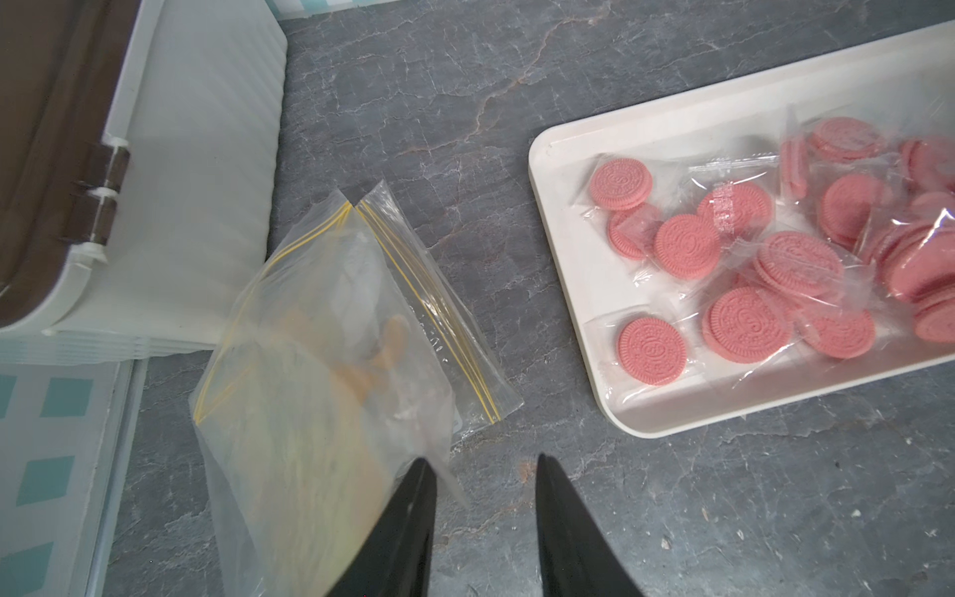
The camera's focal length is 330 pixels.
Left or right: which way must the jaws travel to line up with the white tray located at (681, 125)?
right
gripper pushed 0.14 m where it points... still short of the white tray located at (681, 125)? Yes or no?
Yes.
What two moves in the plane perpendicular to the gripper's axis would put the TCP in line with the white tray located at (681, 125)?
Right by 0.166 m / up by 0.077 m.
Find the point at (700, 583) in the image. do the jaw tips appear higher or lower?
Higher.
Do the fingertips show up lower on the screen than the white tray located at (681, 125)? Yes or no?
Yes.
